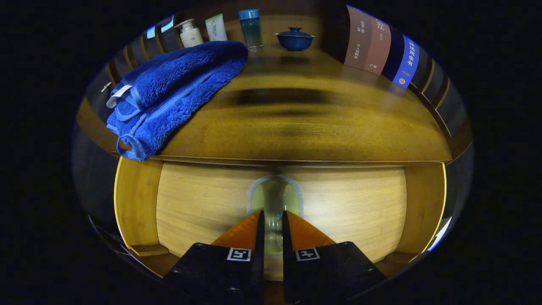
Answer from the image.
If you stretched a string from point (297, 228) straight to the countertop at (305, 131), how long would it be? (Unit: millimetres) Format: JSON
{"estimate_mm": 89}

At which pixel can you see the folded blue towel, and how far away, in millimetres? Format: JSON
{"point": [169, 92], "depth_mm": 81}

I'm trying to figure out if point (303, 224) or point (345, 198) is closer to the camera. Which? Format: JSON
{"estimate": "point (303, 224)"}

